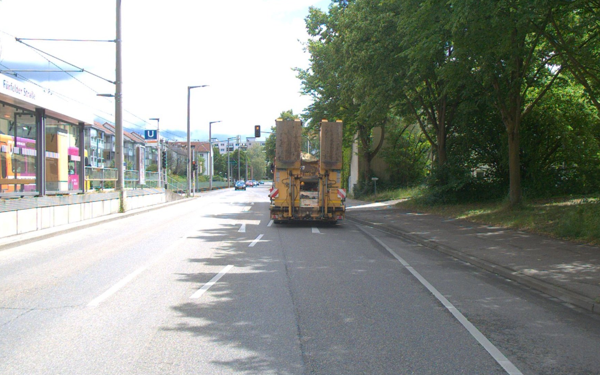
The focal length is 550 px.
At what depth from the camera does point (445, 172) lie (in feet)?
86.0

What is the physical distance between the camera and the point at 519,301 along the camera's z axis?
7.37 m

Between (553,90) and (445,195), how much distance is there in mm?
7729

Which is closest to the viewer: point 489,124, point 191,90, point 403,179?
point 489,124

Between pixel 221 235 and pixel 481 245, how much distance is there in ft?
23.9

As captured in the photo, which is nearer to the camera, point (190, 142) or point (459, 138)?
point (459, 138)

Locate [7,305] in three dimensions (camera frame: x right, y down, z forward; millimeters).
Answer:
(-3561, 1370, 6843)

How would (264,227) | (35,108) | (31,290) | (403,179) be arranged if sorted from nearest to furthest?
(31,290) → (35,108) → (264,227) → (403,179)

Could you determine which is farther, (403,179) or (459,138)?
(403,179)

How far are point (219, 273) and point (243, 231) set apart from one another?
7676mm

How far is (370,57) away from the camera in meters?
16.9

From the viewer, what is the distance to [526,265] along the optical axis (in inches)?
383

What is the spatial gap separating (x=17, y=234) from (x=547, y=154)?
910 inches

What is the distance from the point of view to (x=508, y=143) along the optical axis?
23.4 m

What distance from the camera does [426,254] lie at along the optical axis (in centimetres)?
1220

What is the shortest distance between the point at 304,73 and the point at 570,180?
2050 cm

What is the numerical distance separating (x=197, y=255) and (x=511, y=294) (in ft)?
21.1

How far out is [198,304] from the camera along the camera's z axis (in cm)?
711

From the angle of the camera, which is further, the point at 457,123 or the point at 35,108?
the point at 457,123

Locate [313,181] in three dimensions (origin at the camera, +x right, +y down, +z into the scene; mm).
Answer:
(737, -294, 29159)

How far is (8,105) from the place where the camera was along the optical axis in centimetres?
1333

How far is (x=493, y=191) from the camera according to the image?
82.2ft

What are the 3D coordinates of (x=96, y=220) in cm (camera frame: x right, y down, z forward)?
(-702, 109, 1935)
